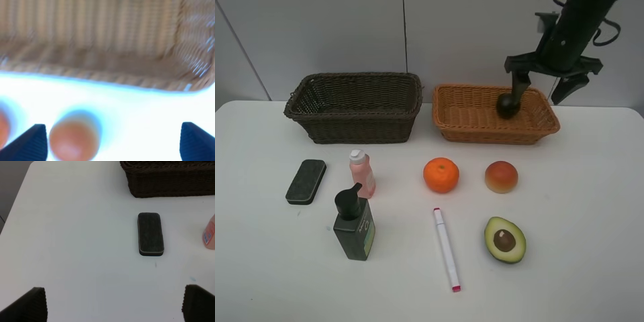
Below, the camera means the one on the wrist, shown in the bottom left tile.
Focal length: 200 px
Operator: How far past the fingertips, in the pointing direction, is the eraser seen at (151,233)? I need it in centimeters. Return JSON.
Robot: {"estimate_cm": 30.8}
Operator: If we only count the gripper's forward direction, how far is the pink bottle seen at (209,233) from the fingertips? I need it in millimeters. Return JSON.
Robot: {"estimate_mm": 281}
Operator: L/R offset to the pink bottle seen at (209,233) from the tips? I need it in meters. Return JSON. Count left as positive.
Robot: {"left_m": -0.198}
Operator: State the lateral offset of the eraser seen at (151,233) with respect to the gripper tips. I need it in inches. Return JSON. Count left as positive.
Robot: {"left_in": -3.5}
